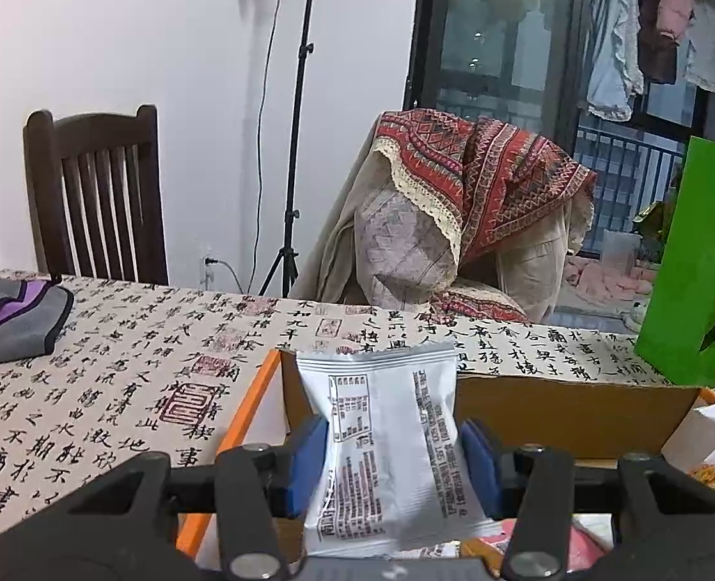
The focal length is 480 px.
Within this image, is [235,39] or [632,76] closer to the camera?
[235,39]

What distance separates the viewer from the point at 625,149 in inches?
119.46

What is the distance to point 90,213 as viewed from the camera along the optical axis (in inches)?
31.06

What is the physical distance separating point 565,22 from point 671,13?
0.911 meters

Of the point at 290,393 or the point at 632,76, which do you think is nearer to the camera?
the point at 290,393

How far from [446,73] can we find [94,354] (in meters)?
1.758

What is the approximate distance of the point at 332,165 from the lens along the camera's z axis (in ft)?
5.402

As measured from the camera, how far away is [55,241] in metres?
0.682

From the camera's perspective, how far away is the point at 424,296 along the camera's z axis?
3.188 feet

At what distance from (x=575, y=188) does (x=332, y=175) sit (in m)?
0.899

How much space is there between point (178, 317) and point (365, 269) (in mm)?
553

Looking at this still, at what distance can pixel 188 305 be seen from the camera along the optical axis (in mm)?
530

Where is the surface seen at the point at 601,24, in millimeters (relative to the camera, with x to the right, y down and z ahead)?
(1223, -1399, 1961)

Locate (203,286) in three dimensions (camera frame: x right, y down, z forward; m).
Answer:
(-0.501, -0.017, 1.506)

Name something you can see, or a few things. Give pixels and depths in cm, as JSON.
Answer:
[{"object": "grey pouch", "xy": [7, 319], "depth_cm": 40.6}, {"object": "white snack packet", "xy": [384, 447], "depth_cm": 15.1}, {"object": "open cardboard snack box", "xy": [566, 410], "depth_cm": 30.7}, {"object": "calligraphy-print cloth", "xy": [100, 388], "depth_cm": 35.9}]

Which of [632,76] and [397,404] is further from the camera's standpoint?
[632,76]

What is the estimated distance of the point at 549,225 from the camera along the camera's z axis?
1.043m

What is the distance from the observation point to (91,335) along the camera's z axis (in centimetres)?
43.9
